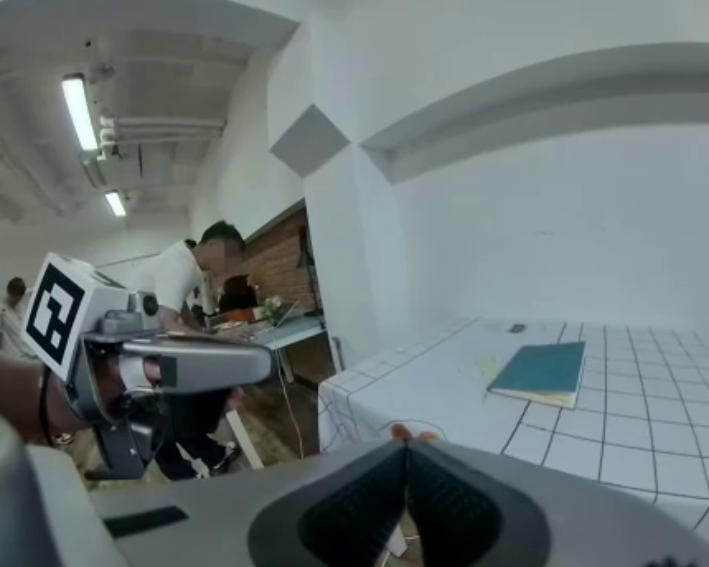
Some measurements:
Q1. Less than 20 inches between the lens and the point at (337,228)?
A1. no

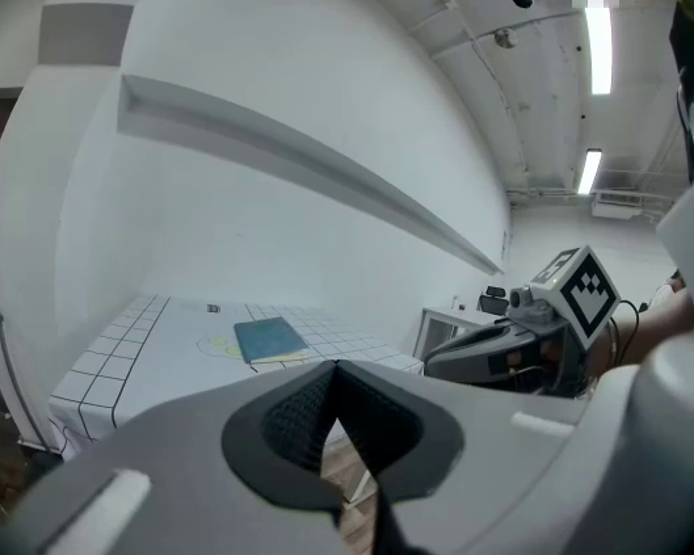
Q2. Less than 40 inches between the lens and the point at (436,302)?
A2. no

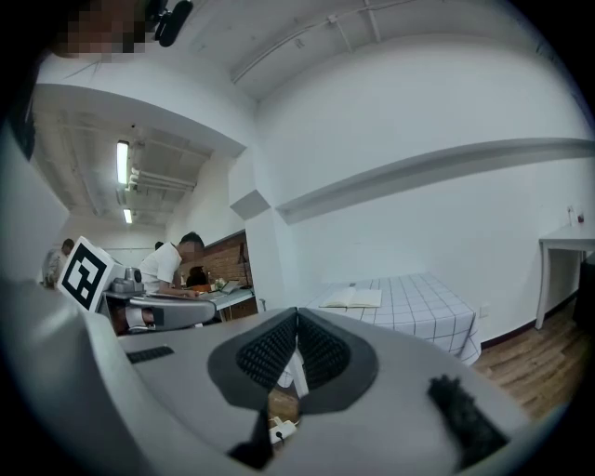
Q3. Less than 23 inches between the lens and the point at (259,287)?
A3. no

